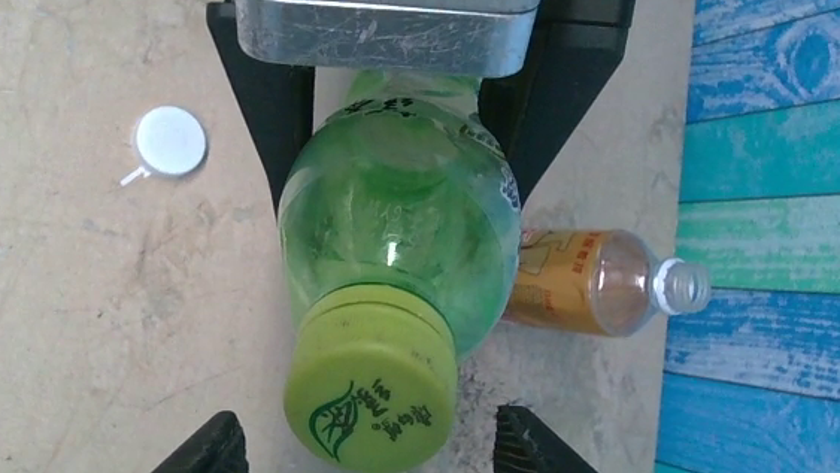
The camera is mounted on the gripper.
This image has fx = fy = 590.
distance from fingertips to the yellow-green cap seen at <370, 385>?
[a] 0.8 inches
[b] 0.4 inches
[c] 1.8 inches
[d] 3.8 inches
b

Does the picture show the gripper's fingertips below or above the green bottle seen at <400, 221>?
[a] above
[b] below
b

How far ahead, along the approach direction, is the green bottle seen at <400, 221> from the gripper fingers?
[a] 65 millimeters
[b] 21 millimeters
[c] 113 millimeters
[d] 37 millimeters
d

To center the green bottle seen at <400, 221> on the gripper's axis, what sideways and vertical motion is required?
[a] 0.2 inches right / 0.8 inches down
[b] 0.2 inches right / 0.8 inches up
b

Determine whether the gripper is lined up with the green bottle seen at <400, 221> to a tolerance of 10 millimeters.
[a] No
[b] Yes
a

